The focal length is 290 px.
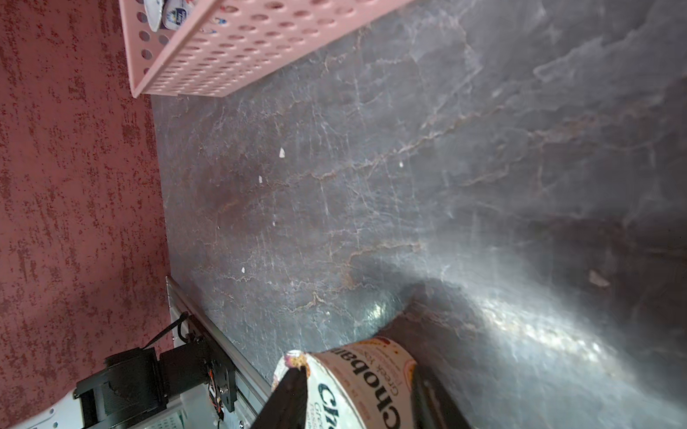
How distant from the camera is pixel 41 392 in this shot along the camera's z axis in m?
0.600

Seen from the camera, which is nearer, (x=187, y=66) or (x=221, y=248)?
(x=187, y=66)

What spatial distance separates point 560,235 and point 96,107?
0.796 m

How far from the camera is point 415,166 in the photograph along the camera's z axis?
15.2cm

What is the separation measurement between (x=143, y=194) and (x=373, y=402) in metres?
0.726

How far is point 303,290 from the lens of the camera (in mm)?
252

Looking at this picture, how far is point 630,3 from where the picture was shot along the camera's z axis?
87 mm

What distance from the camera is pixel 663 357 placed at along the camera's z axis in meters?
0.090

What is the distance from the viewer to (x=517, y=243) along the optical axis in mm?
119

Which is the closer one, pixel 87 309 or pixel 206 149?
pixel 206 149

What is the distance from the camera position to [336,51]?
18.7 cm

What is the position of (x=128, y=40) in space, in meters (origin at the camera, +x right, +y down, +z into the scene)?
(-0.193, -0.146, 0.272)

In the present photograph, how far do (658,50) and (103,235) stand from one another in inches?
32.32

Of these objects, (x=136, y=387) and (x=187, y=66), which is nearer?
(x=187, y=66)

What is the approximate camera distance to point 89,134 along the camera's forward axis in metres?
0.609

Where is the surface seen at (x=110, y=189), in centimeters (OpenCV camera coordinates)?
(-49.0, -5.0, 63.8)

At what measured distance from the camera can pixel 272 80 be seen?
249 mm

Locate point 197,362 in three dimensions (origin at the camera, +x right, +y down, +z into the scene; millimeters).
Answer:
(-219, 208, 449)

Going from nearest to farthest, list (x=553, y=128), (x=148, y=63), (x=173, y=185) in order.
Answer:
(x=553, y=128), (x=148, y=63), (x=173, y=185)

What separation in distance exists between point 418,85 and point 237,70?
15.2cm

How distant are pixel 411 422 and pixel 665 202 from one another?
12.5 centimetres

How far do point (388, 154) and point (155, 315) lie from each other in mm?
771

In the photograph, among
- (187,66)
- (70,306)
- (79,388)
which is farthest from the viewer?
(70,306)
